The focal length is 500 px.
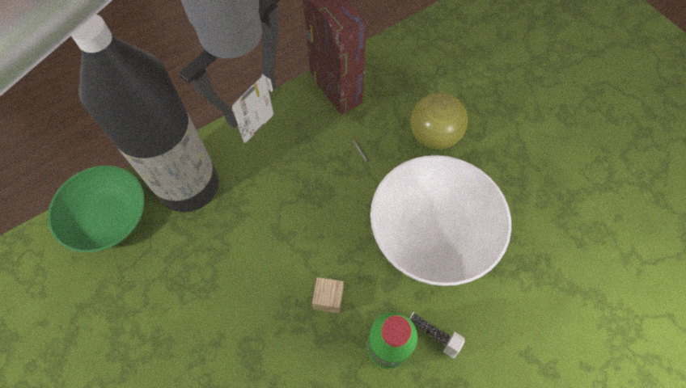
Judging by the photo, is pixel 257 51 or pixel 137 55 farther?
pixel 257 51

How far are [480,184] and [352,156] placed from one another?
0.615ft

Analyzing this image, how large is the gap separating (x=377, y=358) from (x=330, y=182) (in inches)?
10.23

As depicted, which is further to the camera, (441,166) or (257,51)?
(257,51)

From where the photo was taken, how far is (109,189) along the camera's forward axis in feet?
2.320

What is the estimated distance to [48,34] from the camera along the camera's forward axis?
8.33 inches

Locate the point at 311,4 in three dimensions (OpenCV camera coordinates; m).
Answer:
(-0.041, -0.242, 0.639)

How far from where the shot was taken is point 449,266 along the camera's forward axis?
25.82 inches

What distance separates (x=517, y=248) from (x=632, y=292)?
0.498 ft

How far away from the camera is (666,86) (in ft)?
2.582

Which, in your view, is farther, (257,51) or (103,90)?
(257,51)

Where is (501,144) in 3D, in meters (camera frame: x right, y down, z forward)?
(0.234, -0.074, 0.744)

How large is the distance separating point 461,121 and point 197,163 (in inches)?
13.95

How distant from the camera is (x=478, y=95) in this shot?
30.74 inches

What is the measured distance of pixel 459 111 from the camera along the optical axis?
2.252ft

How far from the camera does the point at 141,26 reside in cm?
189.5

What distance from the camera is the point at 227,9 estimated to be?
399mm
